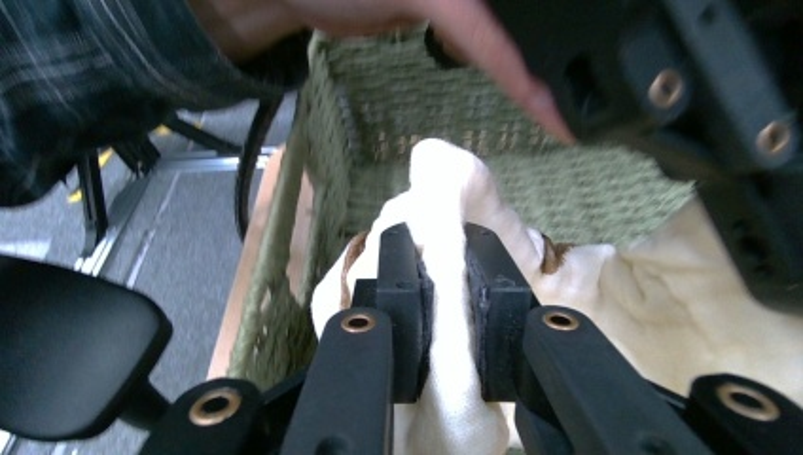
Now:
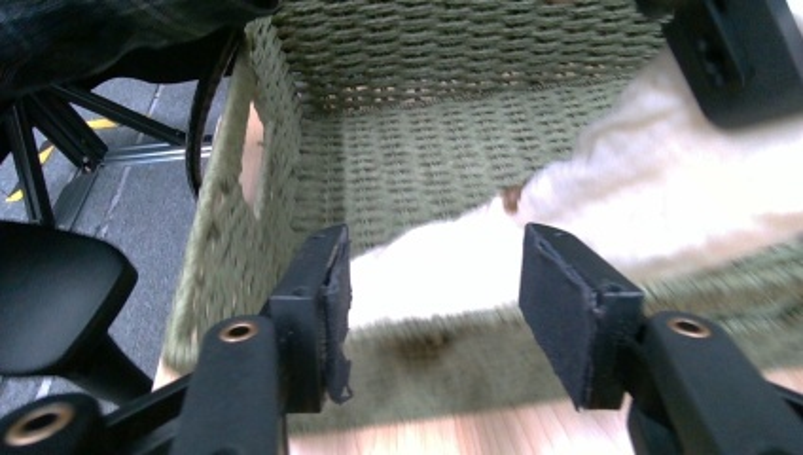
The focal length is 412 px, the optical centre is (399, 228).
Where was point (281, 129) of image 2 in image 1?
[330, 191]
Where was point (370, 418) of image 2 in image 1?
out of view
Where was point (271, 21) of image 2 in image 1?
[328, 75]
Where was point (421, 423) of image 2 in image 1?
out of view
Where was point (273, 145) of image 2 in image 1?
[322, 212]
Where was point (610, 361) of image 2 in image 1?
on the gripper
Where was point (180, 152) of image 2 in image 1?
[227, 162]
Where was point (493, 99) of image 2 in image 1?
[557, 157]
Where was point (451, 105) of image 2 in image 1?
[511, 161]
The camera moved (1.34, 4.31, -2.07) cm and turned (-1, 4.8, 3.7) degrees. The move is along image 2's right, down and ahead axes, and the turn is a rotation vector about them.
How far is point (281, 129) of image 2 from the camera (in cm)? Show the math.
In image 1: (330, 191)
Lens distortion: small
Without the rotation = (330, 191) rotated by (1, -4.8, -3.7) degrees = (291, 189)
Parallax in y = 189 - 129 = 60 px
Pixels from centre = 189 - 228 = -39 px
Depth = (focal length * move down - pixels from centre * move ahead) / parallax = (412 * 4.31 - (-39) * (-2.07)) / 60 = (1775.72 - 80.73) / 60 = 1694.99 / 60 = 28.2 cm
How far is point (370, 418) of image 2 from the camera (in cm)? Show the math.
In image 1: out of view, so can't triangulate
Estimated depth ≈ 20.8 cm
